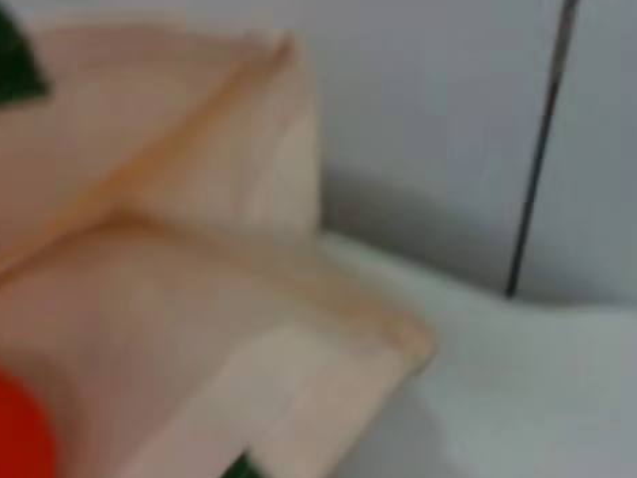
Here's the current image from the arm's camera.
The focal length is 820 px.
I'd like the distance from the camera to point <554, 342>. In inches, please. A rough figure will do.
17 in.
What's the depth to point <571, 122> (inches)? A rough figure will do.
14 in.
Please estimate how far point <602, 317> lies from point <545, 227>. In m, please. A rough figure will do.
0.07 m.
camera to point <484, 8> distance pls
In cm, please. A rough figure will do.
35 cm.
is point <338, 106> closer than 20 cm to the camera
No.
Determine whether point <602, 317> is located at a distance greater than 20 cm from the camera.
Yes.
